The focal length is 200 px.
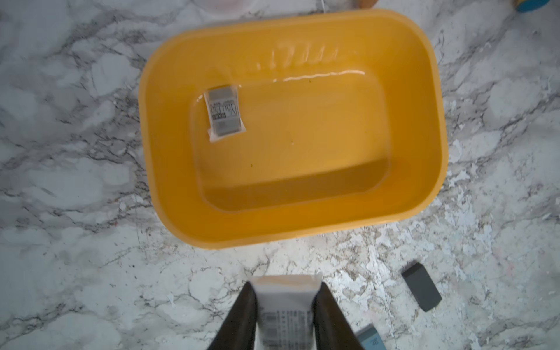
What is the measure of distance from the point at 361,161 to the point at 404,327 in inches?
7.56

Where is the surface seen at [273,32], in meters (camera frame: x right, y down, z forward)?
(-0.008, -0.115, 0.165)

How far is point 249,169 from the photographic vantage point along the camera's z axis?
221mm

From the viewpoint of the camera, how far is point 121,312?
8.73 inches

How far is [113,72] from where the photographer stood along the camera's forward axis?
219mm

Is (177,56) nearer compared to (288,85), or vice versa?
(177,56)

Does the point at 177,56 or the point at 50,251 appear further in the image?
the point at 50,251

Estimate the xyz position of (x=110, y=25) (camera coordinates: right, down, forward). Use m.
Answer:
(-0.193, -0.161, 0.219)

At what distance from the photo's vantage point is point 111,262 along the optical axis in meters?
0.221

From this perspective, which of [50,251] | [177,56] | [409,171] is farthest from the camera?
[50,251]

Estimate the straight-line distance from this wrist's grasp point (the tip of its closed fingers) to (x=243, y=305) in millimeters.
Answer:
25

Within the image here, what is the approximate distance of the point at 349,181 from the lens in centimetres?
22.5

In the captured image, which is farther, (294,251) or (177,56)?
(294,251)

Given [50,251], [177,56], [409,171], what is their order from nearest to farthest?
[177,56]
[409,171]
[50,251]

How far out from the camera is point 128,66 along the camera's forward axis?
0.220 meters

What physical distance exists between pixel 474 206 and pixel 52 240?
19.18 inches

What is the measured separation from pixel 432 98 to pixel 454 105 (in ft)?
0.344

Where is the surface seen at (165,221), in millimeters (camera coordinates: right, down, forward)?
(-94, 32, 156)

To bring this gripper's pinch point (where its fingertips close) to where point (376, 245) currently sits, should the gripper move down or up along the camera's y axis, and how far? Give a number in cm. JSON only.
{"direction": "down", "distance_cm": 2.3}

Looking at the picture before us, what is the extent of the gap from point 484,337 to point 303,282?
0.314 meters

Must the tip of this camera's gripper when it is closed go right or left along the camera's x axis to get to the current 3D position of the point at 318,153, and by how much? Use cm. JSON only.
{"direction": "right", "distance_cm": 4.1}

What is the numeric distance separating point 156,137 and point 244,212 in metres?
0.108

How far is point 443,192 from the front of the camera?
233 millimetres

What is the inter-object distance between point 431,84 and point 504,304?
270mm

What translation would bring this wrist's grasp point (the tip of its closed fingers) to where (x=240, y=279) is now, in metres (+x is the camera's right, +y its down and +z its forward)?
(-0.049, 0.058, 0.131)

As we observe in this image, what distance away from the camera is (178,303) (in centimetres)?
22.4

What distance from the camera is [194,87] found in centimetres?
20.8
